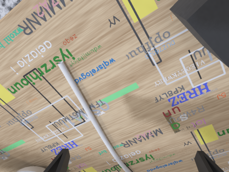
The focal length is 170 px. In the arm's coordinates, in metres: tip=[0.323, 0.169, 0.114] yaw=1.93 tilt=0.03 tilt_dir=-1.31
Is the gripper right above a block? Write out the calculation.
Block: at (206, 24)
Where the gripper would land: (129, 83)
Error right in the image ≈ 0.050 m
Error up in the image ≈ 0.081 m
Image right, in the arm's axes = (cos(yaw), sin(yaw)) = (cos(1.93), sin(1.93)) = (-0.352, 0.936)
Image up, in the arm's axes = (-sin(yaw), cos(yaw)) = (-0.936, -0.352)
Move = error right * image right + error up * image up = 0.050 * (-0.352, 0.936) + 0.081 * (-0.936, -0.352) = (-0.093, 0.018) m
Goal = tip + move = (0.323, 0.169) + (-0.093, 0.018) = (0.230, 0.187) m
Distance to move = sqrt((-0.093)^2 + 0.018^2) = 0.095 m
Lined up (within 0.02 m)? 0.095 >= 0.02, so no
